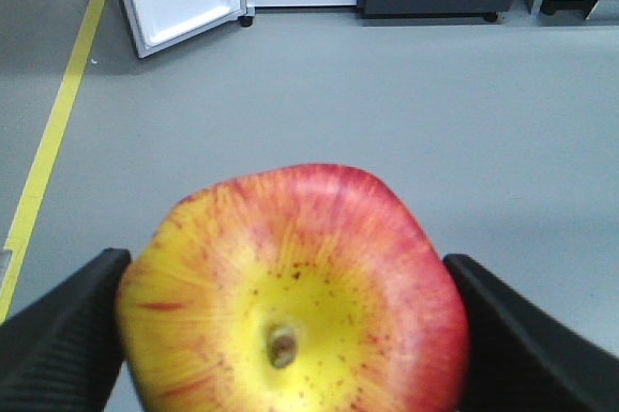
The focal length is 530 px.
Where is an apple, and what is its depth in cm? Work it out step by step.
Position in the image: (288, 302)
Opposite edges: (117, 297), (459, 297)
Size in the image = 459 - 117 = 342 px
True size ≈ 6.7 cm
Depth = focal length · true size / size in the image = 530 · 6.7 / 342 = 10.4 cm
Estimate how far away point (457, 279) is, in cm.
10.9
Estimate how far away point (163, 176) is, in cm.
136.7
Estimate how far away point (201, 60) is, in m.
1.648
